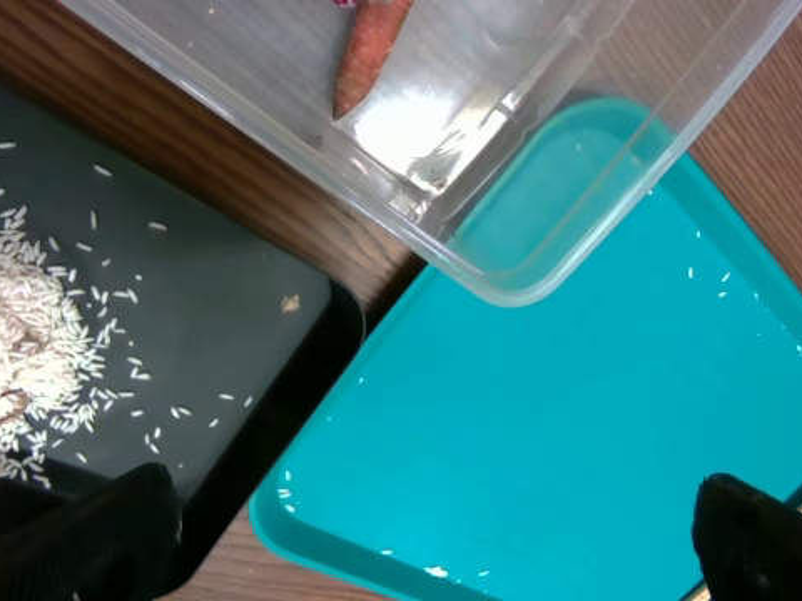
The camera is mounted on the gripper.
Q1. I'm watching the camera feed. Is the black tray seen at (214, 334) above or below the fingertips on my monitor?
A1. In the photo, the black tray seen at (214, 334) is above the fingertips.

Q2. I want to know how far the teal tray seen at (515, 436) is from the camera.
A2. Approximately 331 mm.

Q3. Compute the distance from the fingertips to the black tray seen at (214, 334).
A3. Around 189 mm to the black tray seen at (214, 334).

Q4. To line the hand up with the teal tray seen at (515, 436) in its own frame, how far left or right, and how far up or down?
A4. The alignment correction needed for the teal tray seen at (515, 436) in the gripper's frame is 47 mm right and 147 mm down.

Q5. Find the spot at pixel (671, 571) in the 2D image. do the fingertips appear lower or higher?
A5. In the 2D image, the fingertips appear higher than the spot at pixel (671, 571).

